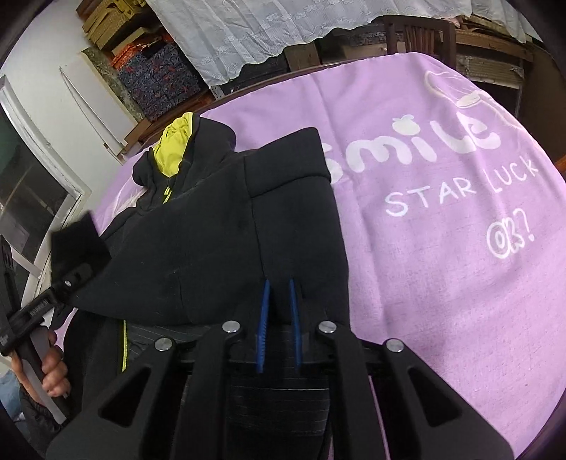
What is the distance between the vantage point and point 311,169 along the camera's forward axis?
14.6cm

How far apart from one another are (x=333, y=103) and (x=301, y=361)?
304 millimetres

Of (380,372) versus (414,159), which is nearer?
(380,372)

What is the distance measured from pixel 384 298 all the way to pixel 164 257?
161 millimetres

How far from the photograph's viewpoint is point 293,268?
0.13 m

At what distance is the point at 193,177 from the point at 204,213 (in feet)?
0.33

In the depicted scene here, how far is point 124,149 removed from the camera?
3.497 feet

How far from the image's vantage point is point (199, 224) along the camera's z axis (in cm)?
15.4

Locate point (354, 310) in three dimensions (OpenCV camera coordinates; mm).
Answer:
(44, 47, 119)

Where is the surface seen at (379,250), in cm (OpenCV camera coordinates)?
(6.5, 1.2, 13.3)

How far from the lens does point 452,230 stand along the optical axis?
0.12 metres

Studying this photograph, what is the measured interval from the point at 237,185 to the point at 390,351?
0.14m

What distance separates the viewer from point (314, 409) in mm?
85

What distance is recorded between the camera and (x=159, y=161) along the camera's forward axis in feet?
0.92

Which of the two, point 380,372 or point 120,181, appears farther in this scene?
point 120,181

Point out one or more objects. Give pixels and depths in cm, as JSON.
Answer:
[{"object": "black jacket", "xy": [212, 219], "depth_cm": 15.2}, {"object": "purple-clothed worktop", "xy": [442, 269], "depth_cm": 11.0}]

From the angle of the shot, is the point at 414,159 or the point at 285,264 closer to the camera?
the point at 285,264

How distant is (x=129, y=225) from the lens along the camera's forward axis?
0.829ft
